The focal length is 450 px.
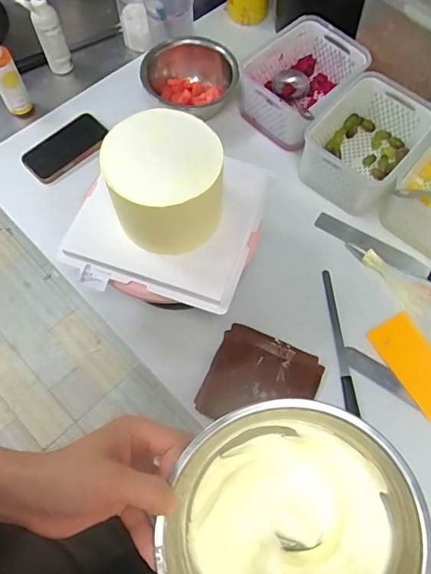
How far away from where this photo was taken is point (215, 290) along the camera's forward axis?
0.56m

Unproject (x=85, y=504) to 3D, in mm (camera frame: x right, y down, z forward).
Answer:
(-87, 146, 302)

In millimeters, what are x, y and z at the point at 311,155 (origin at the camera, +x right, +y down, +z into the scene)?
(157, -216, 738)

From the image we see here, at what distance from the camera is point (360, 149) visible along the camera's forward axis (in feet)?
2.65

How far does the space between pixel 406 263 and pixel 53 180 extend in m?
0.62

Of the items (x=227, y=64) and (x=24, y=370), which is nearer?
(x=227, y=64)

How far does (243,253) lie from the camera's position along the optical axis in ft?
1.92

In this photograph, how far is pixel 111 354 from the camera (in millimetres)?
1484

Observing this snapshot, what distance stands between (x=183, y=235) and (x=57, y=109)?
47.0 centimetres

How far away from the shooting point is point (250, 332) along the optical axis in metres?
0.67

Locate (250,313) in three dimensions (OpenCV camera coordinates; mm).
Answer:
(56, 41, 703)

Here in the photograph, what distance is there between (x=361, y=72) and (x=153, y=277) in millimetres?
520

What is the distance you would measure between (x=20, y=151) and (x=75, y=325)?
2.637ft

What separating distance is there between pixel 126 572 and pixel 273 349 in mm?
334

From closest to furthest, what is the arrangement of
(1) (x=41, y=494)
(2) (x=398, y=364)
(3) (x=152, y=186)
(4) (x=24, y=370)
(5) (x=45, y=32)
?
(1) (x=41, y=494)
(3) (x=152, y=186)
(2) (x=398, y=364)
(5) (x=45, y=32)
(4) (x=24, y=370)

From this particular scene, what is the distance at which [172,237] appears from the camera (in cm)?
55.3

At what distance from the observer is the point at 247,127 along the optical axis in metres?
0.83

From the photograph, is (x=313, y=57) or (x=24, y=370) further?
(x=24, y=370)

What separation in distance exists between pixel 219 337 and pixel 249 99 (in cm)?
42.2

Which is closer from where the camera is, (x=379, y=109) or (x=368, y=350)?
(x=368, y=350)

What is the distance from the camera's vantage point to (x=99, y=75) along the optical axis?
2.946 feet

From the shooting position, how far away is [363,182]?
706 mm

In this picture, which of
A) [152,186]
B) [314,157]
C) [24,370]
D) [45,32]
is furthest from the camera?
[24,370]
